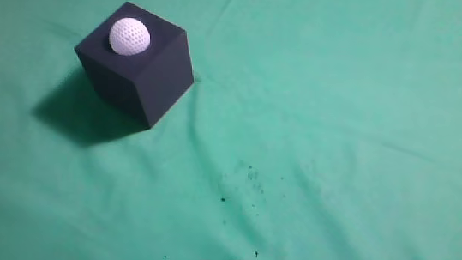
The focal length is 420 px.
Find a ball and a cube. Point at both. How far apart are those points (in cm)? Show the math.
Ball: at (129, 36), depth ≈ 41.2 cm
Cube: at (148, 75), depth ≈ 41.7 cm
Gap in the image plane ≈ 4.1 cm
Depth gap = 41.7 − 41.2 = 0.5 cm
Straight-line distance = √(gap in the image plane² + depth gap²) = √(4.1² + 0.5²) = 4.1 cm
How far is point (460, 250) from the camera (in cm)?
39.1
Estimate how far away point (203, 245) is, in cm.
40.8
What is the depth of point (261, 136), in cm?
46.5
